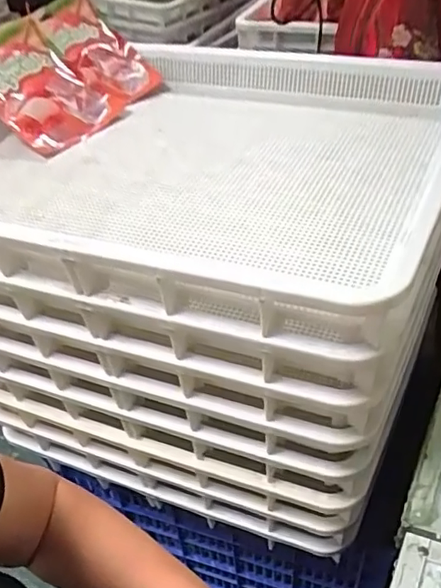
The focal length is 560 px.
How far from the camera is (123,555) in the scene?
0.388 meters

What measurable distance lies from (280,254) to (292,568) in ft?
2.053

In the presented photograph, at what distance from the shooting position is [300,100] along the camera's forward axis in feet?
2.858

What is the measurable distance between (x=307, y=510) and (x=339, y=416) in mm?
183

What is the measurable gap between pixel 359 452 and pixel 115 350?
0.302m

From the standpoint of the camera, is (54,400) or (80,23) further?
(80,23)

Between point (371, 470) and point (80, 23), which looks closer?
point (371, 470)

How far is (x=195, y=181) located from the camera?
72.8cm

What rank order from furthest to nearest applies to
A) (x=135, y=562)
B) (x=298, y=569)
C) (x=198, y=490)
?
1. (x=298, y=569)
2. (x=198, y=490)
3. (x=135, y=562)

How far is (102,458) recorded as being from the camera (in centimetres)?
81.4

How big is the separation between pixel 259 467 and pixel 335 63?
1.789 ft

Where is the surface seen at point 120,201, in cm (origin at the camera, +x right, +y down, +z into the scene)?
(-11.8, -9.8, 71.2)

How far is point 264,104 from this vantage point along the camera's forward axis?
2.822 ft

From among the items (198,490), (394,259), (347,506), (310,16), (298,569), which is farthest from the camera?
(310,16)

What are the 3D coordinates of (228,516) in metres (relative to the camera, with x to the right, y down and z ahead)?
(0.012, 0.324, 0.756)

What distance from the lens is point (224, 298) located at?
0.540 meters

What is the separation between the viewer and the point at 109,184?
2.399 feet

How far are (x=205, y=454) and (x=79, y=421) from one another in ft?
0.653

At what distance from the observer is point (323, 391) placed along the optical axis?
543mm

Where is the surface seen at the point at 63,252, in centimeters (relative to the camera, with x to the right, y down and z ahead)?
(-14.9, -3.2, 55.4)

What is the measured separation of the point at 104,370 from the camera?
67.4 cm

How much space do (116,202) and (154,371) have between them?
204 millimetres

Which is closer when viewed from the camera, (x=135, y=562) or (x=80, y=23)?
(x=135, y=562)
